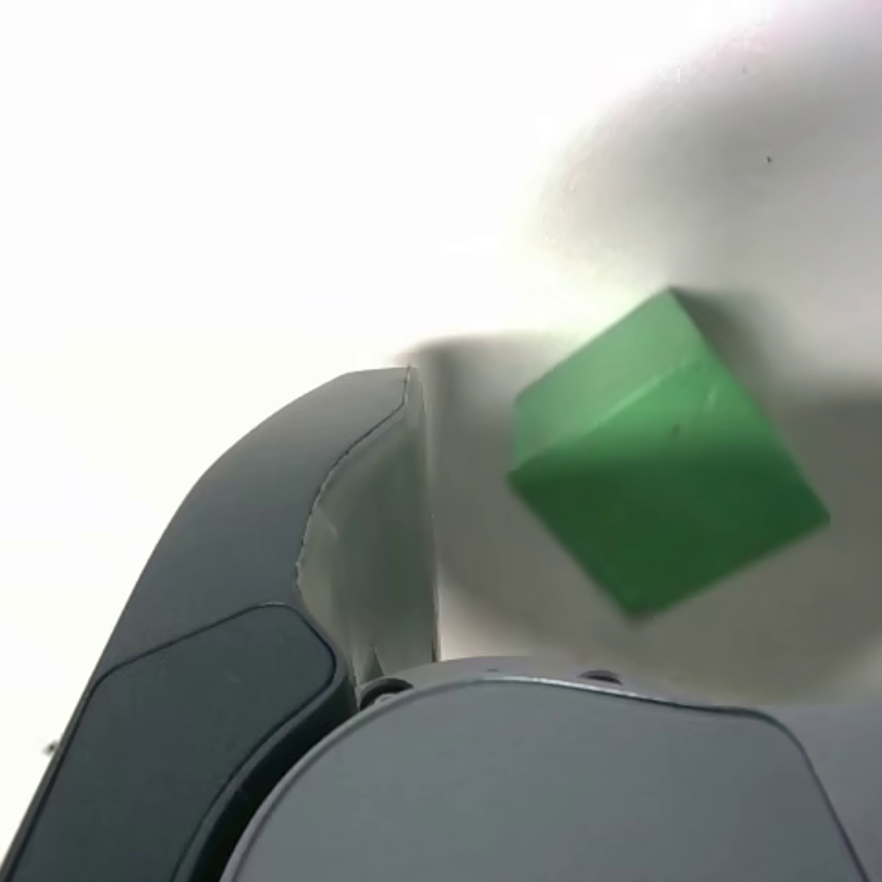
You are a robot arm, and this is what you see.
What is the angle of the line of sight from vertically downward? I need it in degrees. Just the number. 26
